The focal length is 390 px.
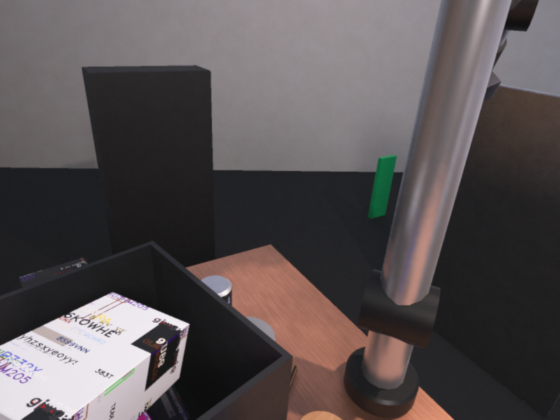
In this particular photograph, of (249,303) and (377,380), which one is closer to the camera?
(377,380)

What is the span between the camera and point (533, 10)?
552 mm

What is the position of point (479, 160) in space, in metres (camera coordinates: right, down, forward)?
(0.828, -0.204, 1.609)

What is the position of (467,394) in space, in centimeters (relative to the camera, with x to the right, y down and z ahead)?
(80.8, 79.3, 167.1)

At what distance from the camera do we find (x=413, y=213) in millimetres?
442

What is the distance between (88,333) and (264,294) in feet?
1.49

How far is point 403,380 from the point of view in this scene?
0.56m

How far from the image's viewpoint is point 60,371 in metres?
0.29

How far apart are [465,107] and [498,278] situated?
1504 millimetres

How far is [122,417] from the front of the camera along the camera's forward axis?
323 millimetres

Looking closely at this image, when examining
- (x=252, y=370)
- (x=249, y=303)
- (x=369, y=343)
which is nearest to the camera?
(x=252, y=370)

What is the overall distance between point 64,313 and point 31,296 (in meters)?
0.05

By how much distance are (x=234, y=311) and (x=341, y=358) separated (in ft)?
1.02

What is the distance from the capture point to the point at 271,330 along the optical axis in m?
0.54

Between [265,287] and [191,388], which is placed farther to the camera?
[265,287]

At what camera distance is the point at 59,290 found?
1.456ft

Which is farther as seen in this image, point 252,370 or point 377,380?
point 377,380

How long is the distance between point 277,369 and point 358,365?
0.28m

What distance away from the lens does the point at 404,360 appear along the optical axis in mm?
529

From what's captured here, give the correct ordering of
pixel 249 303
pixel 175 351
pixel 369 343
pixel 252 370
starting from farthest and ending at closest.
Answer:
pixel 249 303 > pixel 369 343 > pixel 252 370 > pixel 175 351

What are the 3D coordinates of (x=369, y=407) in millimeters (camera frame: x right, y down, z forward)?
(126, 276, 544)

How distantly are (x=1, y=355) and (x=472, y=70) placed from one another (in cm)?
47.3

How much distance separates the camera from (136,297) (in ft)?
1.72
